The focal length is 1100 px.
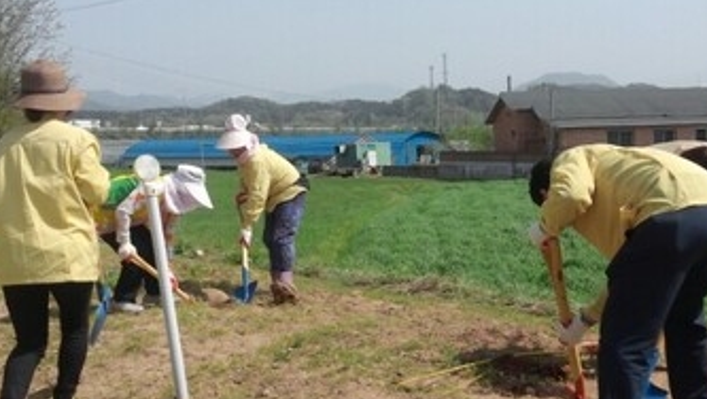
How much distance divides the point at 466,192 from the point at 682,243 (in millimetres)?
27046

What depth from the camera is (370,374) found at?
19.1 feet

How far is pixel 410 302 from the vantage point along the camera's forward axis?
895cm

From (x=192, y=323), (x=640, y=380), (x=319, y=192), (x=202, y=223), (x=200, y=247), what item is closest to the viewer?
(x=640, y=380)

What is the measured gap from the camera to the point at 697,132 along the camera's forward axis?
198 feet

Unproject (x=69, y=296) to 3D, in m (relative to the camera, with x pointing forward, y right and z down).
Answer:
(4.99, -1.28, 0.44)

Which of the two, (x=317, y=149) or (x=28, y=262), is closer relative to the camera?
(x=28, y=262)

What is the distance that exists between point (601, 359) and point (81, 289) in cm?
234

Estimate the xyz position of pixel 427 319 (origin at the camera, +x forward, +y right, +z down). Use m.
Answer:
(7.47, 0.51, 0.82)

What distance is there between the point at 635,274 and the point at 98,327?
312cm

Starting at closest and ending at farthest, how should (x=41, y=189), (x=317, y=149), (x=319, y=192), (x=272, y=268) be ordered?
(x=41, y=189) < (x=272, y=268) < (x=319, y=192) < (x=317, y=149)

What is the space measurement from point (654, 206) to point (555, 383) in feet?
5.69

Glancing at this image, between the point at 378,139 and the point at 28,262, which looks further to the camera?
the point at 378,139

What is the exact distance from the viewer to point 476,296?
986cm

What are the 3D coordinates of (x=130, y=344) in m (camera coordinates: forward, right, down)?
(6.87, -1.39, 0.91)

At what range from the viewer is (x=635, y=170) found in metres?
4.38

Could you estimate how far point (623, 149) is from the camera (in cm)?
457

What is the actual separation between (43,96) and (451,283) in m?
6.28

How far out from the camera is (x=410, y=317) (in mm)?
7603

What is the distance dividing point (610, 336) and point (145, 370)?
10.1 ft

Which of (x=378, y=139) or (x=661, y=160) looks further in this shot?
(x=378, y=139)

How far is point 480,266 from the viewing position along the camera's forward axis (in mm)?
13809

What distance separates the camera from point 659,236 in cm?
415
